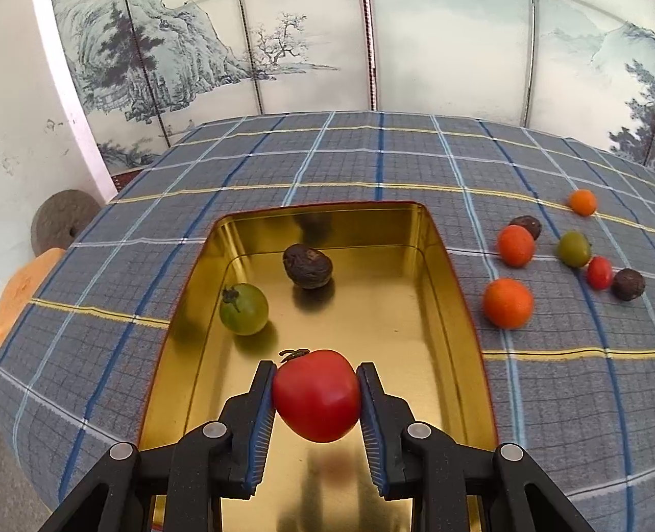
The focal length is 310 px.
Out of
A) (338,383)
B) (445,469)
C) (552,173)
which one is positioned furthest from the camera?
(552,173)

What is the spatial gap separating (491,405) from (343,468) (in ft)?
0.288

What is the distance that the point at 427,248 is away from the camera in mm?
239

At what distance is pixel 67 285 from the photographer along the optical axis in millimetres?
288

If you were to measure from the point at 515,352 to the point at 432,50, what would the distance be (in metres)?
0.875

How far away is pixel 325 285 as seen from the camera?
25.0 cm

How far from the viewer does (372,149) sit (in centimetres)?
44.2

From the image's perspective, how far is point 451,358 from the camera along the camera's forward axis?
18.9 centimetres

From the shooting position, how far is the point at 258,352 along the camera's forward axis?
0.210m

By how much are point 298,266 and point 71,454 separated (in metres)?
0.239

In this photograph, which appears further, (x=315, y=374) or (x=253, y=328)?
(x=253, y=328)

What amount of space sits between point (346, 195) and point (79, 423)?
1.140 feet

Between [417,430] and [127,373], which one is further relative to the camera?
[127,373]

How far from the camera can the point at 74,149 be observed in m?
1.188

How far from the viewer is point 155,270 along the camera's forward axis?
287 mm

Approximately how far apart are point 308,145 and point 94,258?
0.357m

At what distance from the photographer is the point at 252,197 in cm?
36.7

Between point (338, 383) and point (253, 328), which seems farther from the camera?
point (253, 328)

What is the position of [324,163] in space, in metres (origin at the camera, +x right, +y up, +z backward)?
(-0.003, 0.142, -0.418)

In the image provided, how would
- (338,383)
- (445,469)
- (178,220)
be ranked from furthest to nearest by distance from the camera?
(178,220) > (338,383) > (445,469)

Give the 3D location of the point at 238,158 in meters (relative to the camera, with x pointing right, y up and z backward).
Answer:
(-0.141, 0.175, -0.468)

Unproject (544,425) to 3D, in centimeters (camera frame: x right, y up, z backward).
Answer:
(14.2, -9.9, -14.7)

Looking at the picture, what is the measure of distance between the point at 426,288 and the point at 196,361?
17.9cm
